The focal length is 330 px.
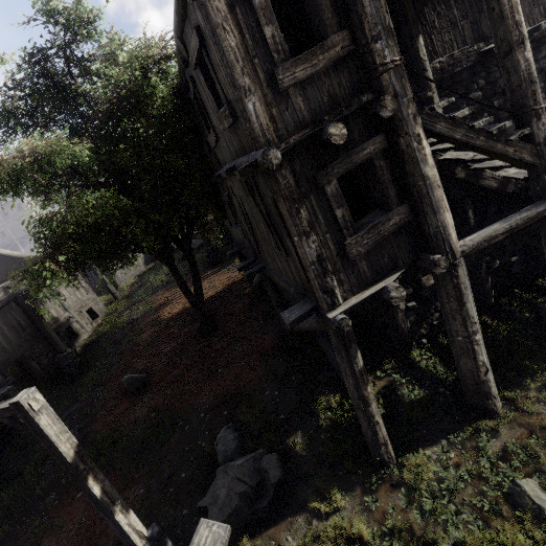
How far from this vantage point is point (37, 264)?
782 centimetres

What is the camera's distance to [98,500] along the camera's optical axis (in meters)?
5.55

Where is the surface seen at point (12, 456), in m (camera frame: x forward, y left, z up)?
(12.25, 9.92, -6.94)

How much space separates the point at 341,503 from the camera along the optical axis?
6.52m

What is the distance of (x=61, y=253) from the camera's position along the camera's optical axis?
8.76 m

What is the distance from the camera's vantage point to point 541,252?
31.3ft

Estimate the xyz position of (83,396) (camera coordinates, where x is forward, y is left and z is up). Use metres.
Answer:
(13.86, 8.11, -5.25)

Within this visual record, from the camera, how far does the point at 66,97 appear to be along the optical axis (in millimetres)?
9445

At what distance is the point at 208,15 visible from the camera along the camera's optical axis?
444 centimetres

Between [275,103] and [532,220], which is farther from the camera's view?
[532,220]

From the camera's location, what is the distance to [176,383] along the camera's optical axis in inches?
489

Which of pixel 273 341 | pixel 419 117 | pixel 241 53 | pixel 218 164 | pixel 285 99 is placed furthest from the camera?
pixel 273 341

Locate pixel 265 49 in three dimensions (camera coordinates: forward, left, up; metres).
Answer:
(4.76, 0.13, 3.26)

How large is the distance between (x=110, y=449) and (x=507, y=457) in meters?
10.5

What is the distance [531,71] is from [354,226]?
3850mm

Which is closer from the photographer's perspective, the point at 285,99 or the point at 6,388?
the point at 285,99

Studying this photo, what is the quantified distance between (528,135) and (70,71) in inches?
449

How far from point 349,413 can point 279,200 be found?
554cm

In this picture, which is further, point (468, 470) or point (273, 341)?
point (273, 341)

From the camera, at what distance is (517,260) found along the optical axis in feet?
30.9

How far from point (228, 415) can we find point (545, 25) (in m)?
12.3

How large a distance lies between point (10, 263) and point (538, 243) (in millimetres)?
26994

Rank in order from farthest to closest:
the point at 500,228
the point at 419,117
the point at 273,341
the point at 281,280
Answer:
the point at 273,341
the point at 281,280
the point at 500,228
the point at 419,117
